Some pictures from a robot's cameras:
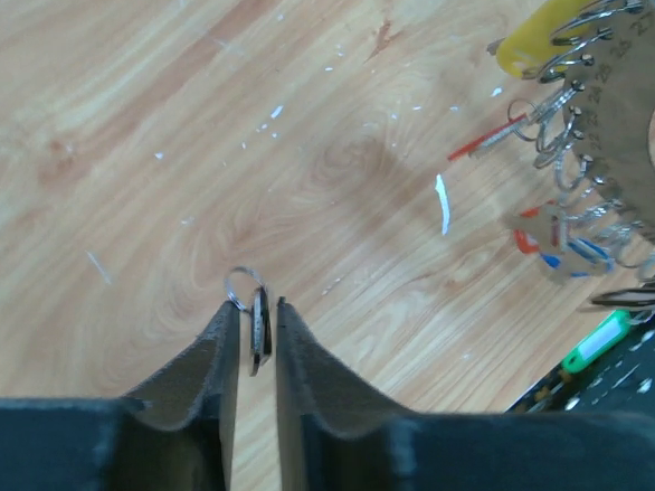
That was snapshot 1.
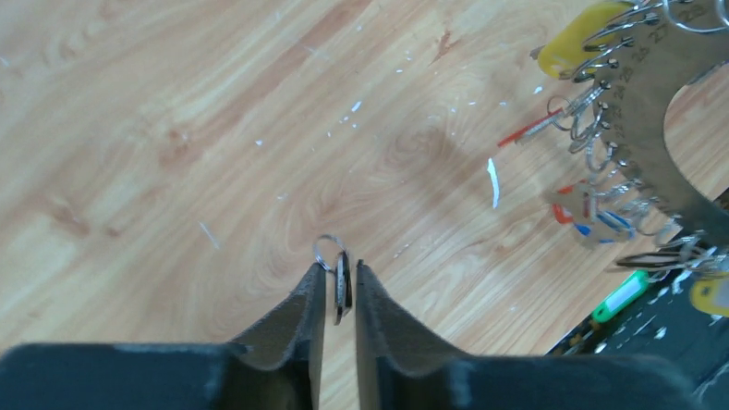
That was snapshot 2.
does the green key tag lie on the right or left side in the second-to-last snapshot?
Right.
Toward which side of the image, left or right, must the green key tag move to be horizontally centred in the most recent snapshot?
Left.
